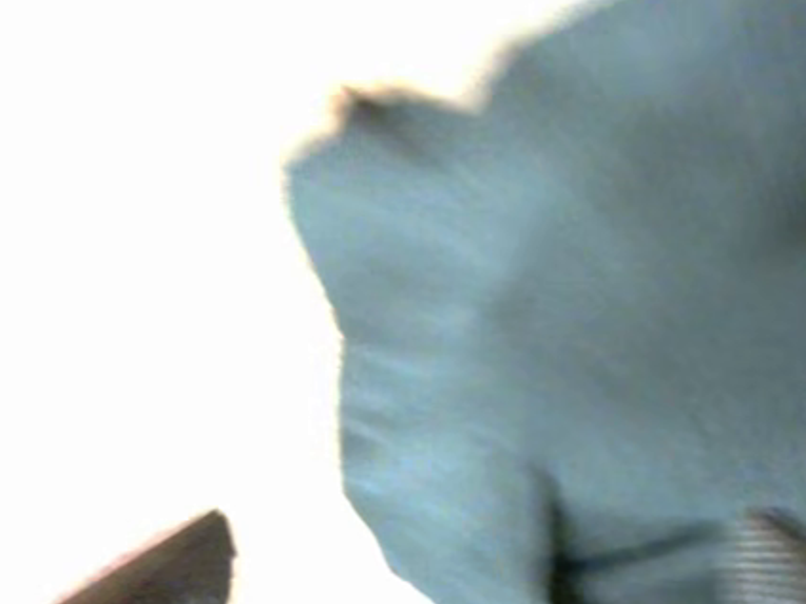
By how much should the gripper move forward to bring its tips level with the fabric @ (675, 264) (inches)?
4.3 in
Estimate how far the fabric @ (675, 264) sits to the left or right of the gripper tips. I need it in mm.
right 58 mm
